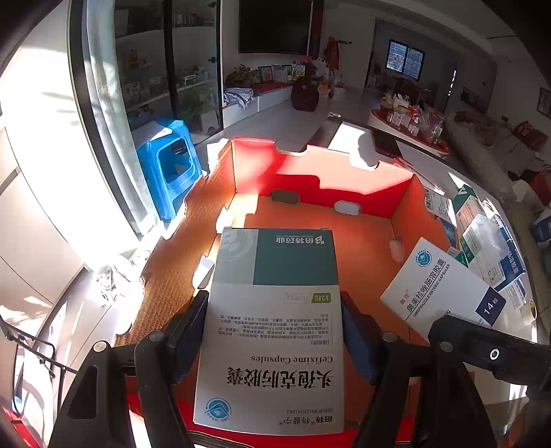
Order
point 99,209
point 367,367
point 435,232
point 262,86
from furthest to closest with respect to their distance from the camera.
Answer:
point 262,86
point 99,209
point 435,232
point 367,367

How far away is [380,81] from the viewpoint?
4114 mm

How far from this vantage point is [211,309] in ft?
0.312

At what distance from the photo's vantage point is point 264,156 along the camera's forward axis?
240 millimetres

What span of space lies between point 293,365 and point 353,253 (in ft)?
0.615

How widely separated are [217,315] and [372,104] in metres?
4.242

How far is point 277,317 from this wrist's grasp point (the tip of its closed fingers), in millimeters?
38

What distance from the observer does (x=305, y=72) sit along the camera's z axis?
2.505 meters

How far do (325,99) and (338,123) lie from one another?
2997 mm

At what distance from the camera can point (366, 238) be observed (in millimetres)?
256

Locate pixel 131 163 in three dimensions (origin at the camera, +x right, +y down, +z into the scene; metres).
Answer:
(-0.508, -0.266, 0.611)

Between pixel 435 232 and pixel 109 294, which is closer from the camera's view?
pixel 435 232

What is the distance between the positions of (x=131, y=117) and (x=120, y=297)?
2.979 ft

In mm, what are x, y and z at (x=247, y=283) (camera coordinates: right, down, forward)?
(-12, 23, 102)

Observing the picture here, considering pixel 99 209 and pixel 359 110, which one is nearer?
pixel 99 209

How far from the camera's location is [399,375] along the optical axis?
0.160ft

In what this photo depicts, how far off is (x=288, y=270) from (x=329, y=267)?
0.86 inches

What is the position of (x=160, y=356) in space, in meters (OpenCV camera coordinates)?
(-0.040, 0.043, 0.060)

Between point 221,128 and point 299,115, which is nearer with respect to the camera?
point 221,128

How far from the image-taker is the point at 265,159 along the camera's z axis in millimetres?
242

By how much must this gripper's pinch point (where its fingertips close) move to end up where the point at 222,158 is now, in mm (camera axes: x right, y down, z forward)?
(-52, -121, 84)

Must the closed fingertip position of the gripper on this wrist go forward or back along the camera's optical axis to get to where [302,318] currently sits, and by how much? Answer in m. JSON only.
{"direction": "back", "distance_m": 0.039}

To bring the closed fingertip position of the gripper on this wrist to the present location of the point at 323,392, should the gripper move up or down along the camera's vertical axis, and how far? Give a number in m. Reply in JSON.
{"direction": "down", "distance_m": 0.032}

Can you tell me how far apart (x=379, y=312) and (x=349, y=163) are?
171 mm

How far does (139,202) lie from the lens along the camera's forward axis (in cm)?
75.6

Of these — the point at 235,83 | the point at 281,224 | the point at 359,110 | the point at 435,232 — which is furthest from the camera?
the point at 359,110

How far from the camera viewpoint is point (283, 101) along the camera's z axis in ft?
7.339
